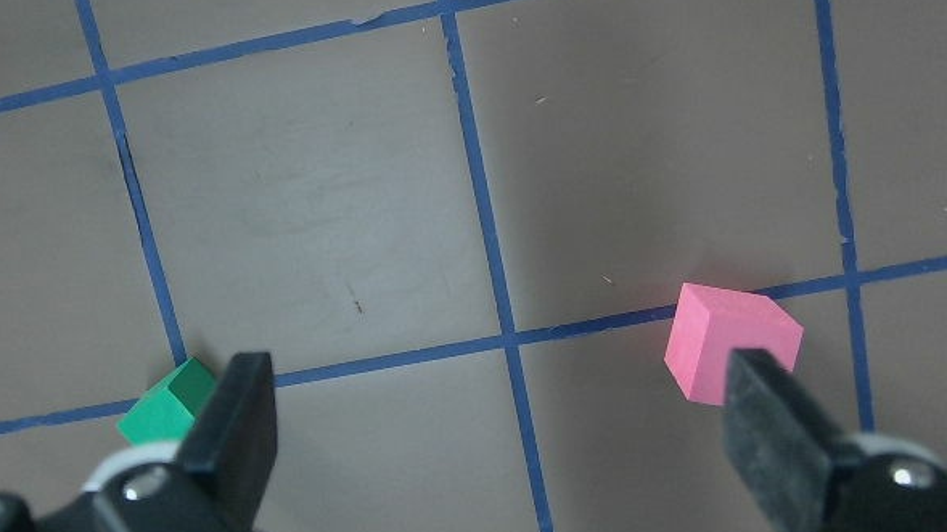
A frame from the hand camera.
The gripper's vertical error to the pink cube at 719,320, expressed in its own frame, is 4.2 in down.
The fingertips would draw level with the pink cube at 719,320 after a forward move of 11.4 in.
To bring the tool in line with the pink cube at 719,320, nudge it right.
